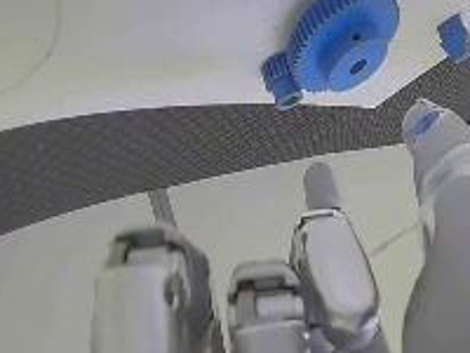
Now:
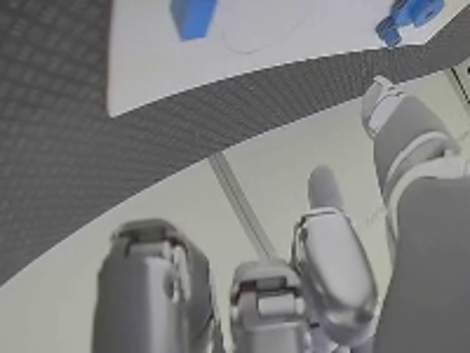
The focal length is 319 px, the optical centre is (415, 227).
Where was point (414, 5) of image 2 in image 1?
[326, 42]
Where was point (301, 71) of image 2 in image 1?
[155, 125]
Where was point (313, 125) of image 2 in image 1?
[266, 173]
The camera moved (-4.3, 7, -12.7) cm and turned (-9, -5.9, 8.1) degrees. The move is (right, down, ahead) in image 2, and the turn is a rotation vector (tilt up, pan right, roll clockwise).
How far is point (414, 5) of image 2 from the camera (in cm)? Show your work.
Match in image 1: (326, 42)
Lens distortion: too large to triangulate
Depth ≈ 25.8 cm
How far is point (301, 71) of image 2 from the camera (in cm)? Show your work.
Match in image 1: (155, 125)
Lens distortion: too large to triangulate
Depth ≈ 29.5 cm
